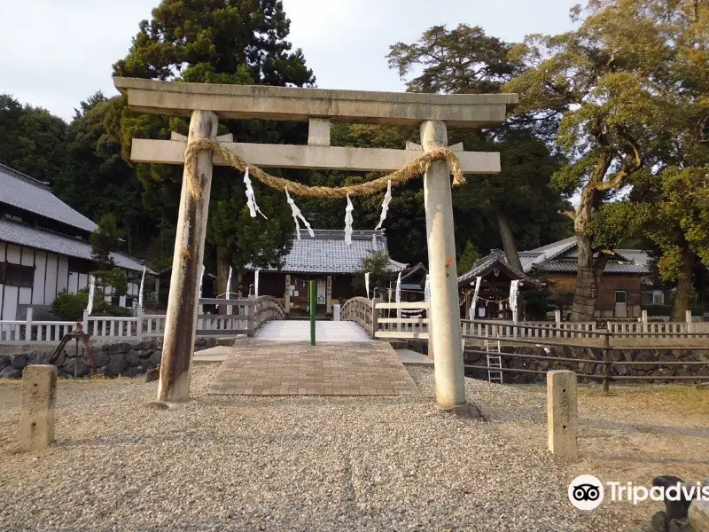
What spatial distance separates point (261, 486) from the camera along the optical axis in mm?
4186

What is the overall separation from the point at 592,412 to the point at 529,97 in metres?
20.0

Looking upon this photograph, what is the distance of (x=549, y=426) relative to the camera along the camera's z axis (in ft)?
16.8

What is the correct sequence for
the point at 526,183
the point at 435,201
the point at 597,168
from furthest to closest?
the point at 526,183 > the point at 597,168 > the point at 435,201

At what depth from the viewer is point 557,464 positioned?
480 cm

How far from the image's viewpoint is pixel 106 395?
8676 mm

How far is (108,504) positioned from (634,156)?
82.3ft

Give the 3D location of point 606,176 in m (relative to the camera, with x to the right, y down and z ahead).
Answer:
(12.20, -4.31, 25.08)

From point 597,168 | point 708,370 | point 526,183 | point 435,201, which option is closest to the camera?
point 435,201

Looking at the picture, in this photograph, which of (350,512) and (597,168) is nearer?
(350,512)

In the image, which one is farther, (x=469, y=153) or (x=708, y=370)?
(x=708, y=370)

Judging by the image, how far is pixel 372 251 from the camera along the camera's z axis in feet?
107

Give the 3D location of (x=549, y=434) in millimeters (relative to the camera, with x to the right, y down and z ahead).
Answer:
(1915, 1644, 5094)

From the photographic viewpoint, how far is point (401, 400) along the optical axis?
7.15 m

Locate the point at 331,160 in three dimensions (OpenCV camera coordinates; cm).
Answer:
(-31, -141, 699)

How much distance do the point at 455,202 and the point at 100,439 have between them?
98.5ft

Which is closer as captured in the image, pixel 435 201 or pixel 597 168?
pixel 435 201

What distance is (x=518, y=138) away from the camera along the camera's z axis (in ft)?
103

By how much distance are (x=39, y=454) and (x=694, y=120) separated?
25.7 m

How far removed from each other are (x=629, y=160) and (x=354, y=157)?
21363 millimetres

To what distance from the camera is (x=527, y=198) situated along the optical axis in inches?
1187

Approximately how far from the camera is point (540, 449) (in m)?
5.14

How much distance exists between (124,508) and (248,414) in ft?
8.11
